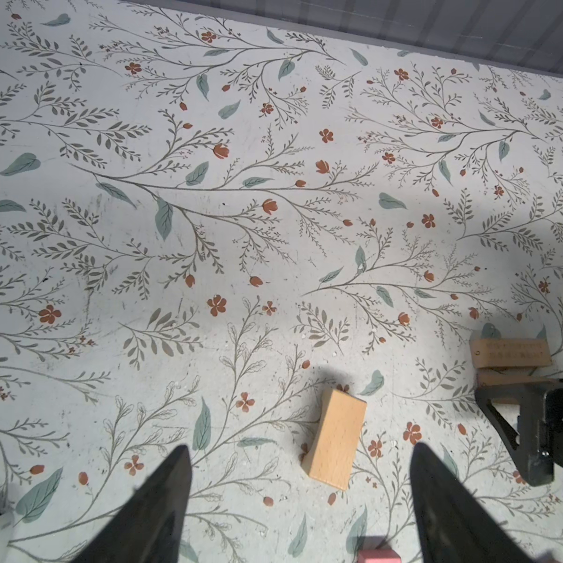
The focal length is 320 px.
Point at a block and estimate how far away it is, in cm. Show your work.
Position in the image: (332, 452)
Edges: (316, 433), (356, 445)
Apparent span = √((356 - 316)² + (445 - 433)²) = 42 px
True span ≈ 3.1 cm
Depth = focal length · true span / apparent span = 320 · 3.1 / 42 = 23.6 cm
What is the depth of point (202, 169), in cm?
31.2
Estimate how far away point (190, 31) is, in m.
0.361
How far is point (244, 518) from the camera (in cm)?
23.4
